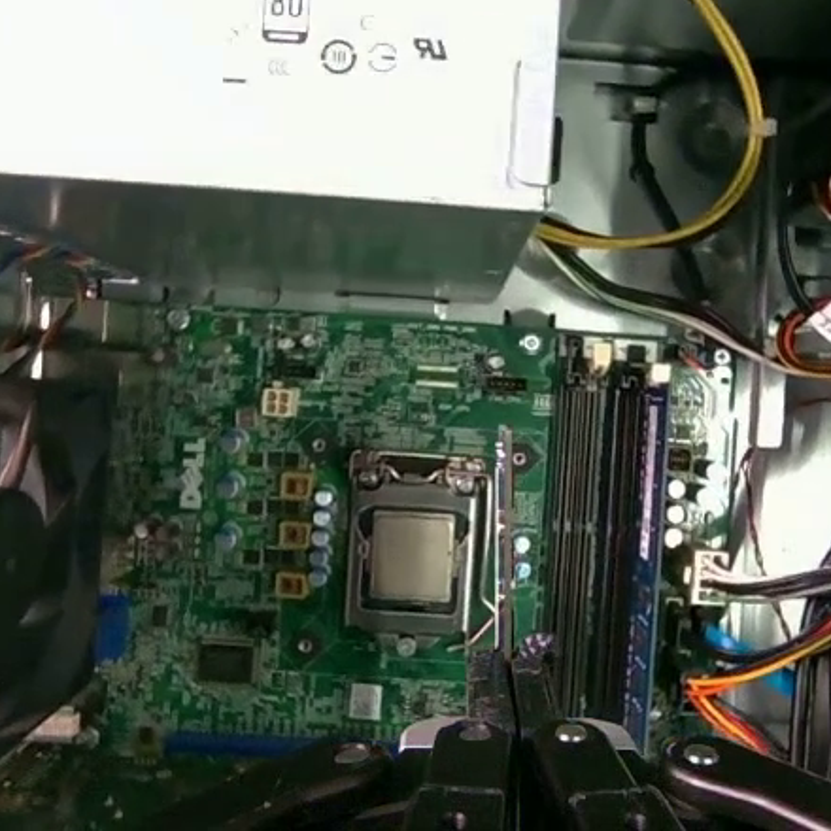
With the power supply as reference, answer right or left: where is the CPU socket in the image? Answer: Right
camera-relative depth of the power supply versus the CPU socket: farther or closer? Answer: Closer
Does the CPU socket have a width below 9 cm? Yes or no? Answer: Yes
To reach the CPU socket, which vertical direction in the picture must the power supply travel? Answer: Down
